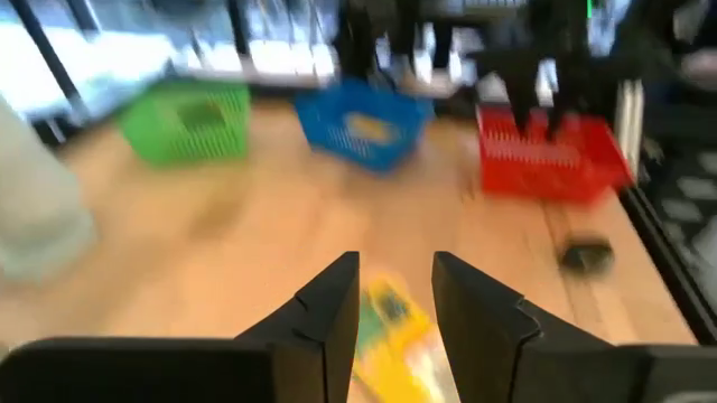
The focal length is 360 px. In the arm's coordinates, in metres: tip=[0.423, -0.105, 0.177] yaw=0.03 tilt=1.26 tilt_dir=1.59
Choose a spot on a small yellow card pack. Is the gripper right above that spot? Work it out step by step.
Small yellow card pack: at (393, 325)
Going straight down, the gripper lands: below the image
Gap right in the image ≈ 0.021 m
Gap up in the image ≈ 0.093 m
Image right, in the arm's axes = (cos(yaw), sin(yaw)) = (cos(0.03), sin(0.03)) = (1.000, 0.030)
Image up, in the arm's axes = (-sin(yaw), cos(yaw)) = (-0.030, 1.000)
Move = gap right × image right + gap up × image up = 0.021 × (1.000, 0.030) + 0.093 × (-0.030, 1.000) = (0.018, 0.094) m
Target = tip + move = (0.423, -0.105) + (0.018, 0.094) = (0.441, -0.011) m
Length of the move = √(0.018² + 0.094²) = 0.096 m
Lined up (within 0.02 m)? 0.096 ≥ 0.02, so no
